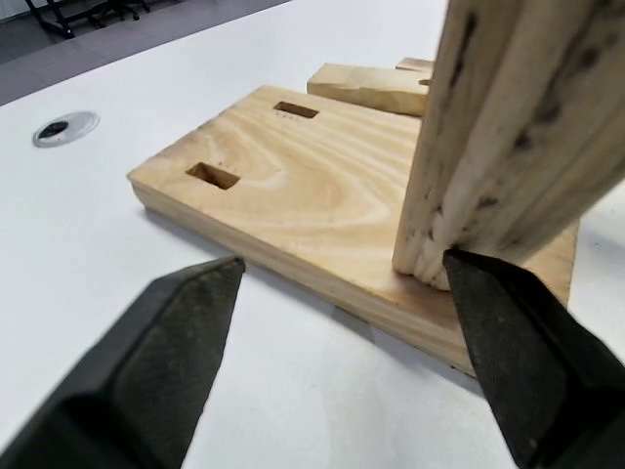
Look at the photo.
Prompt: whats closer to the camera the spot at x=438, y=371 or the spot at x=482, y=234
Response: Between the spot at x=438, y=371 and the spot at x=482, y=234, the lens is nearest to the spot at x=482, y=234.

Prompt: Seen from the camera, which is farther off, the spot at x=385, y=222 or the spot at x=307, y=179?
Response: Of the spot at x=385, y=222 and the spot at x=307, y=179, the one sitting further away is the spot at x=307, y=179.

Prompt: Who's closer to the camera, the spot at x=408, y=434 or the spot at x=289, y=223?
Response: From the camera's viewpoint, the closer of the spot at x=408, y=434 and the spot at x=289, y=223 is the spot at x=408, y=434.

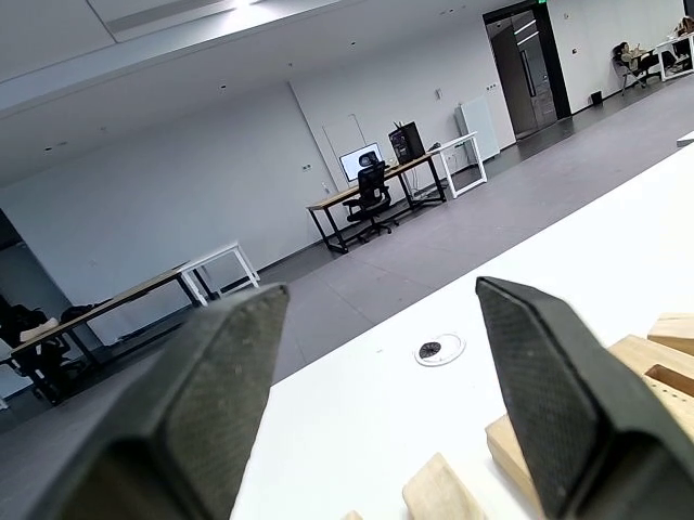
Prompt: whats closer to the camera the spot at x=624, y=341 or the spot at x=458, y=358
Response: Between the spot at x=624, y=341 and the spot at x=458, y=358, the lens is nearest to the spot at x=624, y=341.

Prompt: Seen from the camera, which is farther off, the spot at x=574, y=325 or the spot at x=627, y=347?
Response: Of the spot at x=574, y=325 and the spot at x=627, y=347, the one sitting further away is the spot at x=627, y=347.

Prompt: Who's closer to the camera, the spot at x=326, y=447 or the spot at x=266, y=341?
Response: From the camera's viewpoint, the closer of the spot at x=326, y=447 and the spot at x=266, y=341 is the spot at x=266, y=341.

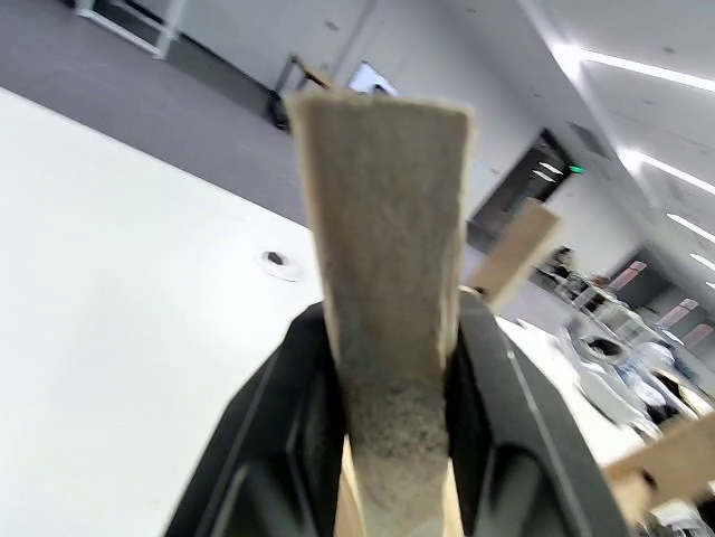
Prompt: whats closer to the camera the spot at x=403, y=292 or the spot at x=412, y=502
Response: Between the spot at x=403, y=292 and the spot at x=412, y=502, the lens is nearest to the spot at x=403, y=292.

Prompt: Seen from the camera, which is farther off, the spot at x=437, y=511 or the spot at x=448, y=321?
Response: Of the spot at x=437, y=511 and the spot at x=448, y=321, the one sitting further away is the spot at x=437, y=511.

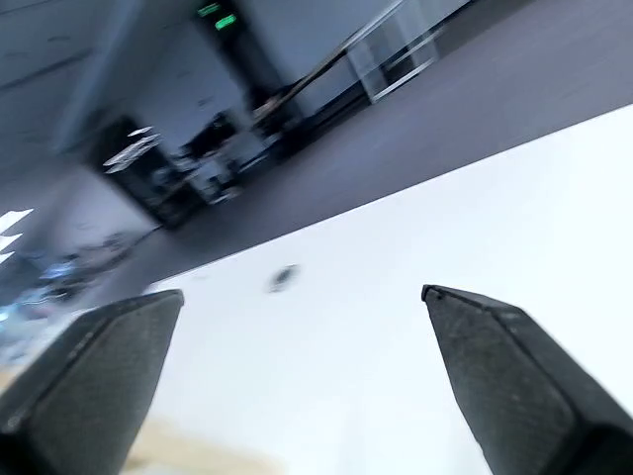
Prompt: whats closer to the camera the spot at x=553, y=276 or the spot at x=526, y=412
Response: Between the spot at x=553, y=276 and the spot at x=526, y=412, the lens is nearest to the spot at x=526, y=412.

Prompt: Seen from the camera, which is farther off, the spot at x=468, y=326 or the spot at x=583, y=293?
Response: Of the spot at x=468, y=326 and the spot at x=583, y=293, the one sitting further away is the spot at x=583, y=293.

